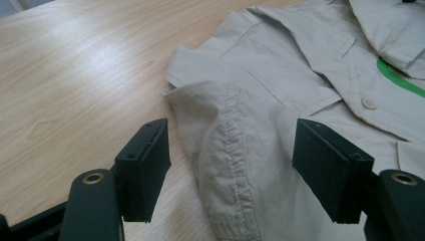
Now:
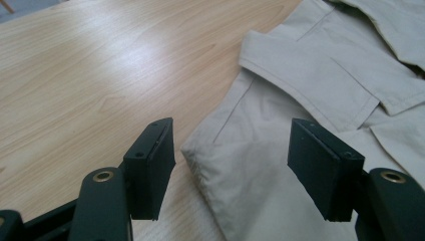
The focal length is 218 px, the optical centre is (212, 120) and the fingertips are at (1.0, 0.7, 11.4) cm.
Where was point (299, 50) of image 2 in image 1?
[216, 64]
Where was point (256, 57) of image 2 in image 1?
[179, 72]
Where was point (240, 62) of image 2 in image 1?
[166, 78]
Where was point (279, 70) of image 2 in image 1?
[200, 85]
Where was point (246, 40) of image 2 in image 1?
[173, 56]
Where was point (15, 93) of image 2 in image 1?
out of view
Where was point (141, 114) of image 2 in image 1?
[74, 137]
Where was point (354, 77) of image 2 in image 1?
[266, 88]
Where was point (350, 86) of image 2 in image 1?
[263, 96]
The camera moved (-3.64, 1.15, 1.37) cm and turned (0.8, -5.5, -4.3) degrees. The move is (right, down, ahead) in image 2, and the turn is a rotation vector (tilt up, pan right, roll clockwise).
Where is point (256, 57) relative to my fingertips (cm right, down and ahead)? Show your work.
Match in image 1: (179, 72)
Lens distortion: small
With the camera's turn undone = (179, 72) rotated by (-0.8, 5.5, 4.3) degrees = (204, 74)
Shift in x = 204 - 256 = -52 px
Pixels from centre = 204 - 212 = -8 px
Depth = (focal length * move right - pixels from centre * move ahead) / shift = (218 * (-3.64) - (-8) * 1.37) / (-52) = (-793.52 - (-10.96)) / (-52) = -782.56 / (-52) = 15.0 cm
Right of the camera = (x - centre x) * depth / focal length = (256 - 212) * 15.0 / 218 = 3.0 cm
Down from the camera = (y - centre y) * depth / focal length = (57 - 120) * 15.0 / 218 = -4.3 cm
From the fingertips = (right, down, depth) - fingertips = (3.0, -4.3, 15.0) - (1.0, 0.7, 11.4) = (2.0, -5.0, 3.6) cm
Between the fingers? no
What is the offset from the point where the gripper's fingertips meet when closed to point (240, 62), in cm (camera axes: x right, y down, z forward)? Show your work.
Match in image 1: (166, 78)
Lens distortion: small
With the camera's turn undone = (166, 78) rotated by (-0.8, 5.5, 4.3) degrees = (191, 79)
Shift in x = 191 - 240 = -49 px
Pixels from centre = 191 - 212 = -21 px
Depth = (focal length * move right - pixels from centre * move ahead) / shift = (218 * (-3.64) - (-21) * 1.37) / (-49) = (-793.52 - (-28.77)) / (-49) = -764.75 / (-49) = 15.6 cm
Right of the camera = (x - centre x) * depth / focal length = (240 - 212) * 15.6 / 218 = 2.0 cm
Down from the camera = (y - centre y) * depth / focal length = (62 - 120) * 15.6 / 218 = -4.2 cm
From the fingertips = (right, down, depth) - fingertips = (2.0, -4.2, 15.6) - (1.0, 0.7, 11.4) = (1.0, -4.9, 4.2) cm
Between the fingers? no
